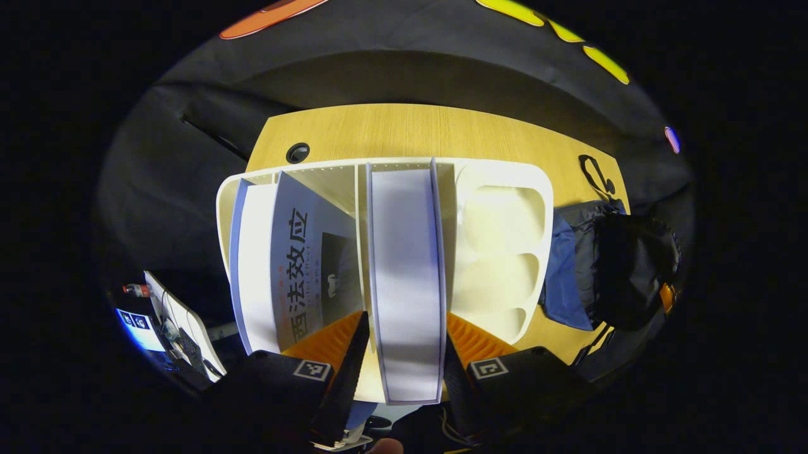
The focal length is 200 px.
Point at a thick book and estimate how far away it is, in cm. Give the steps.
Location: (406, 278)
Edge pixels: (369, 284), (445, 280)
Span in pixels = √((445 − 369)² + (284 − 280)²) = 76 px
True span ≈ 4.0 cm
Depth = focal length × true span ÷ span in pixels = 200 × 4.0 ÷ 76 = 10.5 cm
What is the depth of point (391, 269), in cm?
10.2
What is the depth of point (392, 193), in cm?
10.7
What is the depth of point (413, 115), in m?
0.342
